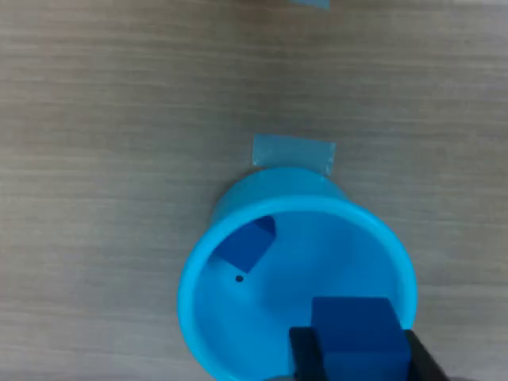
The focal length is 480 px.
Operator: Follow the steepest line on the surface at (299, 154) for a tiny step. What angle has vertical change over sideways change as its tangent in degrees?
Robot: 2
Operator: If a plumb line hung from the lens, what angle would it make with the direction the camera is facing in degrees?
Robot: 19
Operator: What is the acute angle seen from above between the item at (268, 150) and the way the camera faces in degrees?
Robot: 77
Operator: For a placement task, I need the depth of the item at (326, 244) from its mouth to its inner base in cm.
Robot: 6.8
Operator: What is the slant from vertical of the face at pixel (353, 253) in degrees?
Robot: 15
